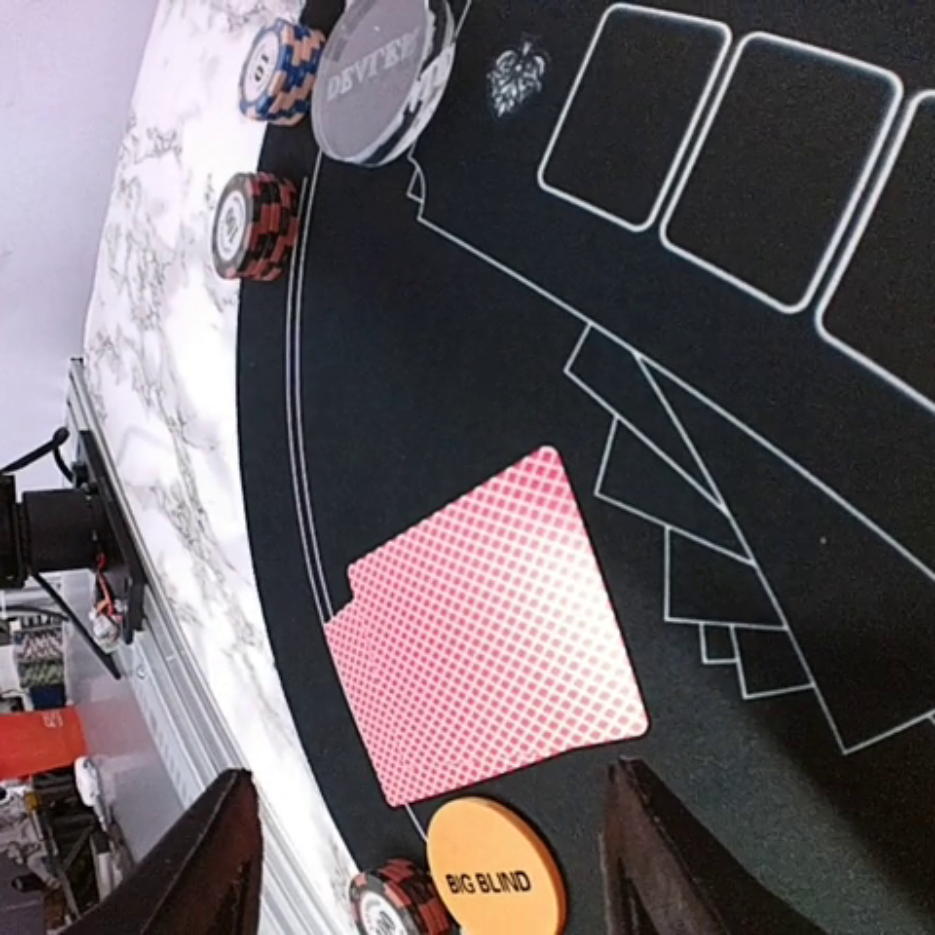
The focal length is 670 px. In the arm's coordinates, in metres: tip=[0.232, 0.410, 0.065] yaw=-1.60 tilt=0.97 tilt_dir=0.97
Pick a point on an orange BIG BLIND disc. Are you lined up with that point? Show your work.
Orange BIG BLIND disc: at (491, 867)
Where the gripper would land if lowered straight down: (623, 716)
Offset right in the image ≈ -0.034 m
Offset up in the image ≈ -0.052 m
Image right, in the arm's axes = (cos(yaw), sin(yaw)) = (cos(-1.60), sin(-1.60)) = (-0.029, -1.000)
Image up, in the arm's axes = (-sin(yaw), cos(yaw)) = (1.000, -0.029)
Move = offset right * image right + offset up * image up = -0.034 * (-0.029, -1.000) + (-0.052) * (1.000, -0.029) = (-0.051, 0.036) m
Goal = tip + move = (0.232, 0.410) + (-0.051, 0.036) = (0.181, 0.446) m
Length of the move = sqrt((-0.051)^2 + 0.036^2) = 0.062 m
Lined up (within 0.02 m)? 0.062 >= 0.02, so no
